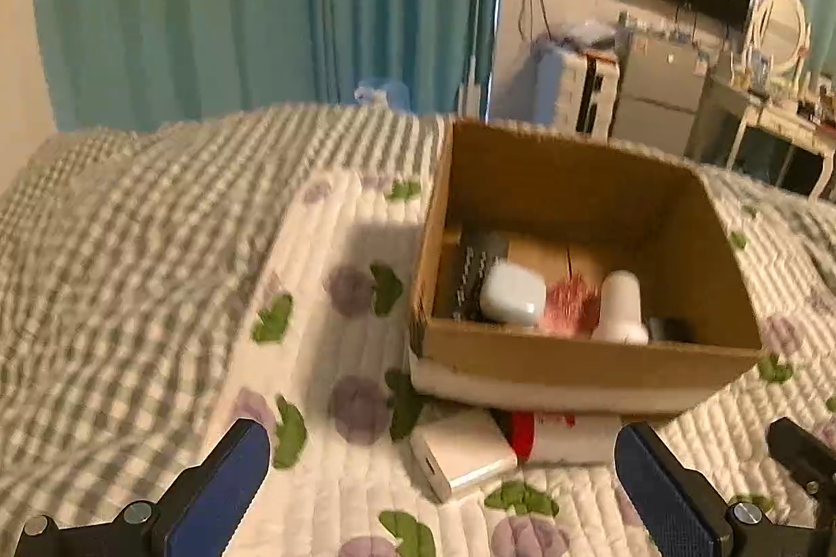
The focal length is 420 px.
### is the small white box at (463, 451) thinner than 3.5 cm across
No.

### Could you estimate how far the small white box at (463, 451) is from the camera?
24.6 cm from the camera.

